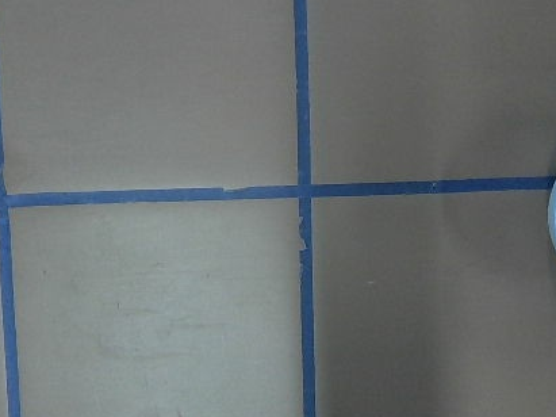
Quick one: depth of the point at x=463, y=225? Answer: The depth is 494 millimetres.
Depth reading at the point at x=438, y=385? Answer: Maybe 501 millimetres.
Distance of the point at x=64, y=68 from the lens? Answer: About 487 millimetres.
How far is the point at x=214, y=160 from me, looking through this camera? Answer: It's roughly 490 millimetres from the lens.
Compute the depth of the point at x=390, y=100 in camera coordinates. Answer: The camera is 488 millimetres from the point at x=390, y=100.
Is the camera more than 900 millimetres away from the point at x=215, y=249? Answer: no
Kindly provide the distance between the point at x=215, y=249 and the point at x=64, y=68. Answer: Just about 183 millimetres.
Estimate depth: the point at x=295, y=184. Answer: Approximately 492 millimetres.
